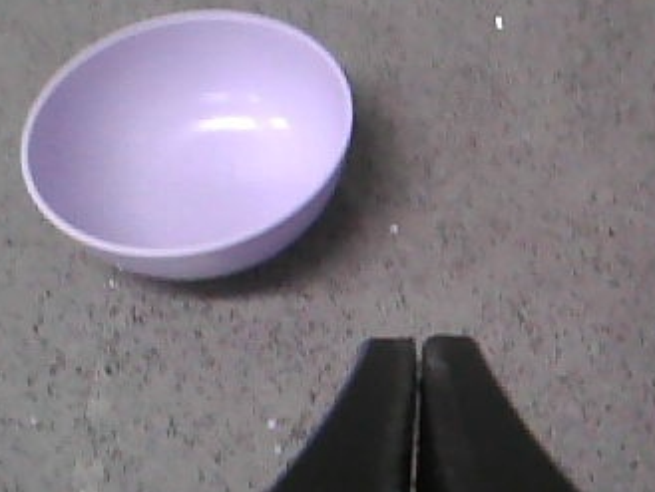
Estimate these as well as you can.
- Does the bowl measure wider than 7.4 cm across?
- Yes
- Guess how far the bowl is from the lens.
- 45.8 cm, roughly.
